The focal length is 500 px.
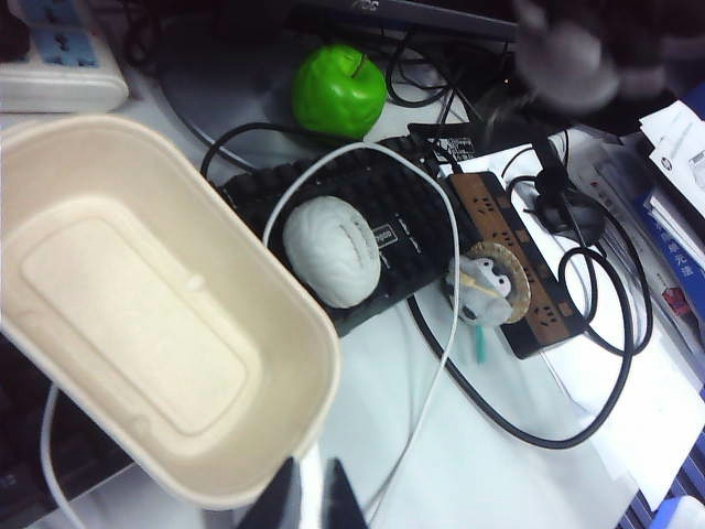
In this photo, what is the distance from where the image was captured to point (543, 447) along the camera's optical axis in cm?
41.4

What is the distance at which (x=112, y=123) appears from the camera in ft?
0.78

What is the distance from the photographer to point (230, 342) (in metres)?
0.28

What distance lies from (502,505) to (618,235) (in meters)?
0.45

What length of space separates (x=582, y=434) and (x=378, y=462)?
0.613ft

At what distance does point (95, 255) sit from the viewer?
0.26 meters

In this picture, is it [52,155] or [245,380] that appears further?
[245,380]

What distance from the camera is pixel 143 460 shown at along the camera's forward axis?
0.20 metres

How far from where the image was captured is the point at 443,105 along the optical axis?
0.64 meters

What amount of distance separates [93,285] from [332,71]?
25.2cm

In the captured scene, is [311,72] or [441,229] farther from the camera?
[441,229]

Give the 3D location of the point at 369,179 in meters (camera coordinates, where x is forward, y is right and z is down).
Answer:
(0.423, 0.006, -0.074)

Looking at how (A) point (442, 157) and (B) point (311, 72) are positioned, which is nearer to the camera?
(B) point (311, 72)

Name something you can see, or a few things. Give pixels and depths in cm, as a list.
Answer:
- cream box (166, 299): 26.7 cm

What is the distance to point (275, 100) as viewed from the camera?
456 mm

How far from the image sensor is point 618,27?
183mm

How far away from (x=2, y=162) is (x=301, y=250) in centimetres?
15.3

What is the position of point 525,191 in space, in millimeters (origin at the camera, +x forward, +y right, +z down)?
(632, 207, -94)
